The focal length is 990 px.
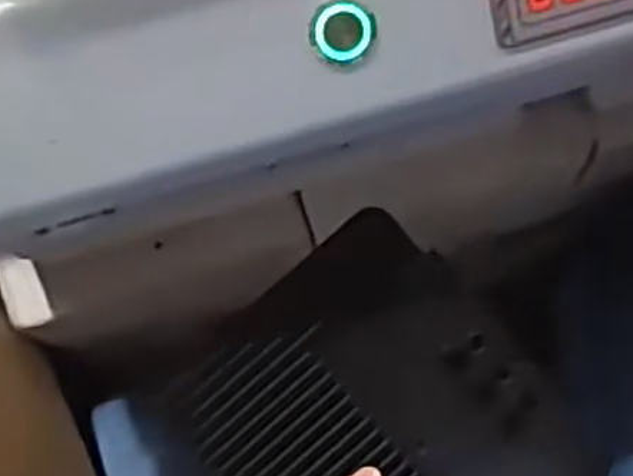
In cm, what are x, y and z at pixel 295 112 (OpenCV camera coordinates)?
(-0.6, -4.0, 32.4)

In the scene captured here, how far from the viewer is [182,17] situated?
1.024 feet

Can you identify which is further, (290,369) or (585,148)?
(585,148)

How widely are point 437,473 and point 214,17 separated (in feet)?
0.727

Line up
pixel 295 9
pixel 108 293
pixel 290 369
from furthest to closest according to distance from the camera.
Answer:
pixel 108 293 → pixel 290 369 → pixel 295 9

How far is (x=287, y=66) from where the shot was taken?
0.319 m

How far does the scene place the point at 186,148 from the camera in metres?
0.323

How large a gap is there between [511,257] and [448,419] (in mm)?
335

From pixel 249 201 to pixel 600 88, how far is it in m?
0.235

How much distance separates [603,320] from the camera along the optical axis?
683 millimetres

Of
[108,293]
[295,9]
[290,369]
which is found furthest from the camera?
[108,293]

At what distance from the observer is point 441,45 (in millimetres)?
321

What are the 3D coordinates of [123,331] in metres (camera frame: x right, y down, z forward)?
(-0.126, 0.062, 0.657)

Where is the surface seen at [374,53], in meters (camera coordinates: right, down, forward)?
(0.019, -0.059, 0.321)

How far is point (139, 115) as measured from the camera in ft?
1.046

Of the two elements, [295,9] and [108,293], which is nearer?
[295,9]

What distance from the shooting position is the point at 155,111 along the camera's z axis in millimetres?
319

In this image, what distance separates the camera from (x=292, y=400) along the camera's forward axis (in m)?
0.419

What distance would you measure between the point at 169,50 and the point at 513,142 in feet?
1.239

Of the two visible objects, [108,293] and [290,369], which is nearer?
[290,369]

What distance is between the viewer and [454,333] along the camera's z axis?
43.1cm

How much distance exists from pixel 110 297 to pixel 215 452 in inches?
10.01

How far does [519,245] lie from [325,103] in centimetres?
45.0
